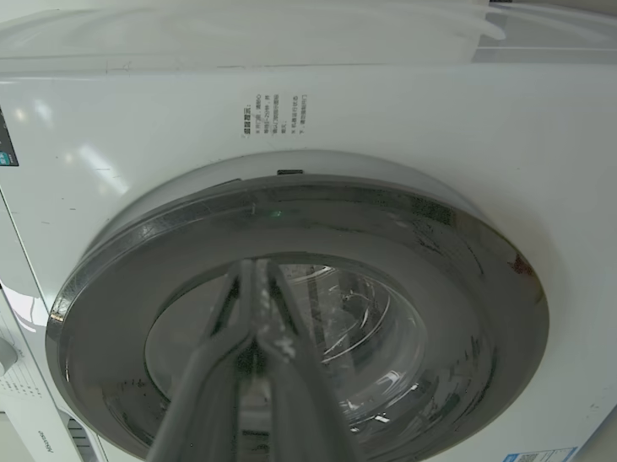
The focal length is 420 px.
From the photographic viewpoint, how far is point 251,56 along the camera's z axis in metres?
0.328

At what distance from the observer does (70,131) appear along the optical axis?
30.5 centimetres

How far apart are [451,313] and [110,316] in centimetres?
31.6

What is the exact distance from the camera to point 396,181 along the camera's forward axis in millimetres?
323

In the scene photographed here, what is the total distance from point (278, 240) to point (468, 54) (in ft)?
0.708

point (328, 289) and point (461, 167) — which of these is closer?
point (461, 167)

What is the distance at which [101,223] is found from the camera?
353 mm

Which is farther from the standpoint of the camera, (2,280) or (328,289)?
(328,289)

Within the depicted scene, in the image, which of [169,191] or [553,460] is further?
[553,460]

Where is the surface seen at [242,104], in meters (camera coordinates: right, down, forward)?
(-0.050, -0.095, 0.316)

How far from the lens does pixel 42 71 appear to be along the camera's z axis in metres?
0.287

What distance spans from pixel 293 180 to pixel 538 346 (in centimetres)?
31.2

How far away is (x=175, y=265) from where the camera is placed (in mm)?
337

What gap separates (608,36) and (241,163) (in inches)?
16.44

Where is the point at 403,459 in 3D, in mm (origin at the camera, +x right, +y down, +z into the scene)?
(122, 298, 547)

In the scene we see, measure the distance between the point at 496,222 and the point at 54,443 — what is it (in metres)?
0.647

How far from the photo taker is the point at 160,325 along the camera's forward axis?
0.408 meters

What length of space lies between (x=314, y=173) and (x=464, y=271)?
155 mm

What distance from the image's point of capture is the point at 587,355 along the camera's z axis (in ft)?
1.782

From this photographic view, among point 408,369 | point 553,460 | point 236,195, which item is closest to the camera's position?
point 236,195

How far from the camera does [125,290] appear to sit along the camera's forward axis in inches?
13.44

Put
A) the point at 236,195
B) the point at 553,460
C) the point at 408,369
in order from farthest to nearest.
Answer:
the point at 553,460 > the point at 408,369 > the point at 236,195

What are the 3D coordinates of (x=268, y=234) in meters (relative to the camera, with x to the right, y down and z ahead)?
(-0.032, 0.003, 0.328)
